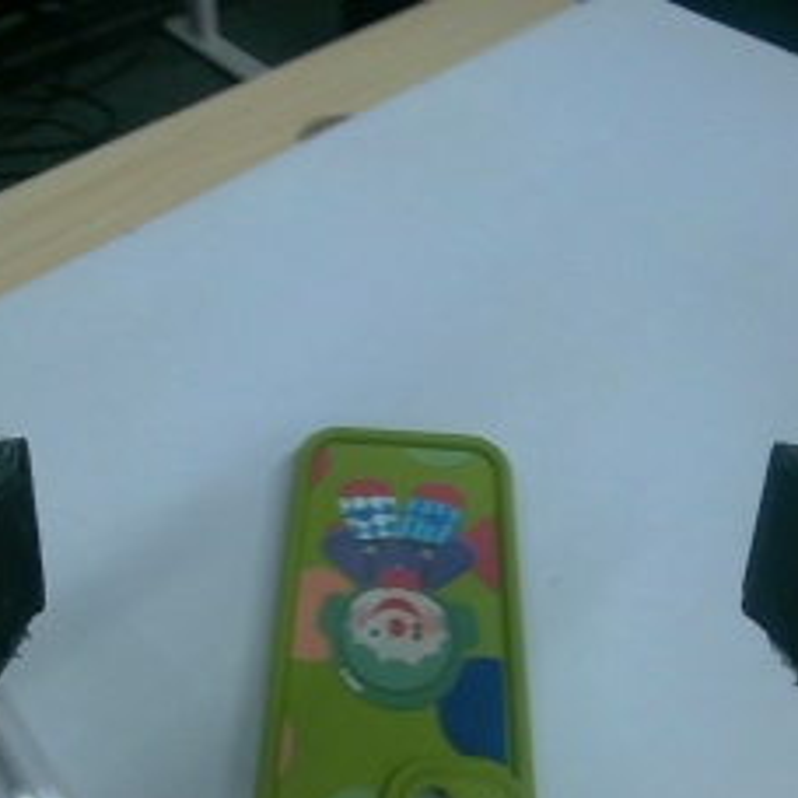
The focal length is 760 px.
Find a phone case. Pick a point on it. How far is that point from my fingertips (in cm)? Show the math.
Where the fingertips would meet: pixel (394, 463), depth: about 11.2 cm
Phone case: pixel (393, 761), depth: about 20.9 cm
Ahead = object depth - fingertip depth = 20.9 - 11.2 = 9.7 cm
Right of the fingertips: about 0.9 cm
Down from the fingertips: about 8.8 cm
Distance = sqrt(ahead^2 + right^2 + down^2) = sqrt(9.7^2 + 0.9^2 + 8.8^2) = 13.1 cm
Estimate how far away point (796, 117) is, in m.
0.421
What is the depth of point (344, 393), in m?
0.301
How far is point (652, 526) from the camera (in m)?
0.266
